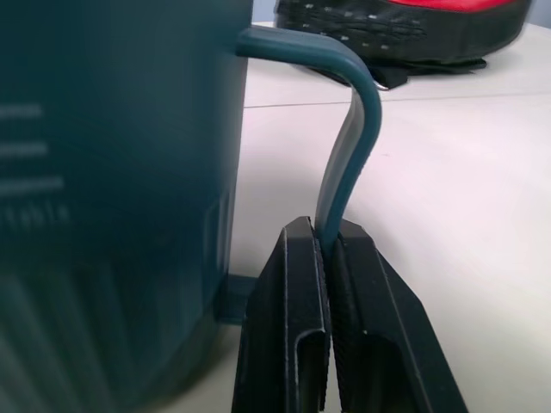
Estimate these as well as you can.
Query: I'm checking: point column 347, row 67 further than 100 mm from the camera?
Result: No.
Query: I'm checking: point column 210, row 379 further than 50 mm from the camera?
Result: Yes.
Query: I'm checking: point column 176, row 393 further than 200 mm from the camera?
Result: No.
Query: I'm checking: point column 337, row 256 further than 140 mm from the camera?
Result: No.
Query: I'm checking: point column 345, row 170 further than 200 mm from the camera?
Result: No.
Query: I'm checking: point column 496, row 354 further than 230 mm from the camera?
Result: No.
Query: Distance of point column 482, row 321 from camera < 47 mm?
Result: No.
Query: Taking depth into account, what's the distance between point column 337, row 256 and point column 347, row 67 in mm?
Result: 37 mm.
